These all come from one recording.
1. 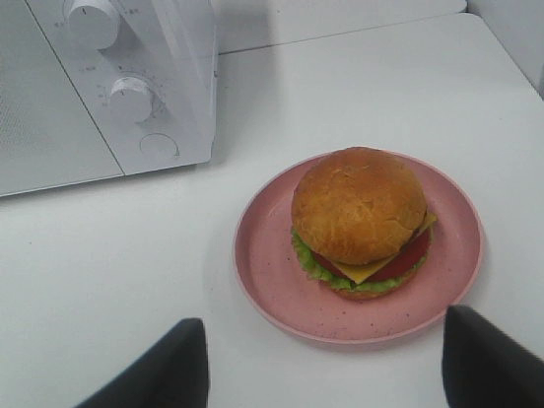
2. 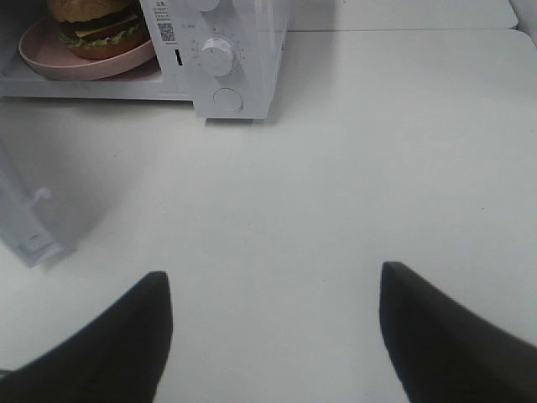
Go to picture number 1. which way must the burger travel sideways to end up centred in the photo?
left

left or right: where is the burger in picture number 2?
left

